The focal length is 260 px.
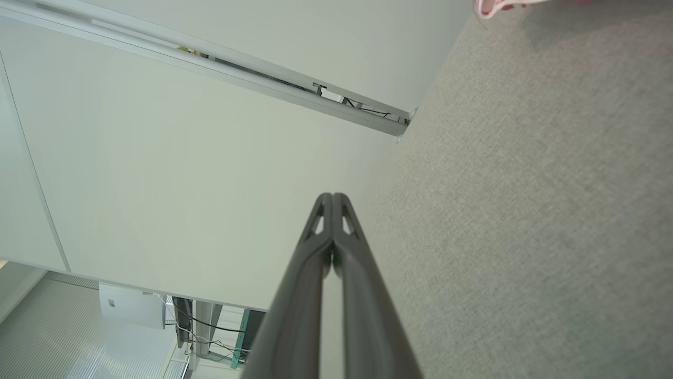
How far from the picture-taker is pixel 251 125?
2.287ft

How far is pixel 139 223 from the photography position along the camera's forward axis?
0.907m

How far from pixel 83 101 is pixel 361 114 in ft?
2.445

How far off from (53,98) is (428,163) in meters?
0.968

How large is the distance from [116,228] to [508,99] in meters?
1.202

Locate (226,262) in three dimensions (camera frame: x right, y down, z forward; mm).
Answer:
(-427, 306, 1014)

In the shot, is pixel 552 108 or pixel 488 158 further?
pixel 488 158

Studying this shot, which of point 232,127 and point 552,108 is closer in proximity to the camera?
point 552,108

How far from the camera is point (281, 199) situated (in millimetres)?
834

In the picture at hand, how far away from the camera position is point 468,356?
0.551ft

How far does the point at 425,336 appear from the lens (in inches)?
8.34

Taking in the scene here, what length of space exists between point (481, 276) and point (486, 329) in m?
0.033

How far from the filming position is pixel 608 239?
0.375 ft

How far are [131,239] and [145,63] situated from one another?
673 millimetres

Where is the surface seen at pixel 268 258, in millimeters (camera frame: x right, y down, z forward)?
(-255, 281, 997)

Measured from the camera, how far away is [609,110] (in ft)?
0.414

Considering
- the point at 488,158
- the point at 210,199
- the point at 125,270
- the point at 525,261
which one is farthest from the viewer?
the point at 125,270

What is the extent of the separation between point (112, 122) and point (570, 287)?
37.77 inches

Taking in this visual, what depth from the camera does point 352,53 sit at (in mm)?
594

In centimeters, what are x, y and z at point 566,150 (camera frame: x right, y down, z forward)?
(13.1, -2.0, 14.3)

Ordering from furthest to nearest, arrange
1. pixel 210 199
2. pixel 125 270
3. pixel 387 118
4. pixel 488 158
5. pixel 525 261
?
pixel 125 270
pixel 210 199
pixel 387 118
pixel 488 158
pixel 525 261

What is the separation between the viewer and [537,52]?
18.0cm

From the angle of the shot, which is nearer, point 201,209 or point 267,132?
point 267,132
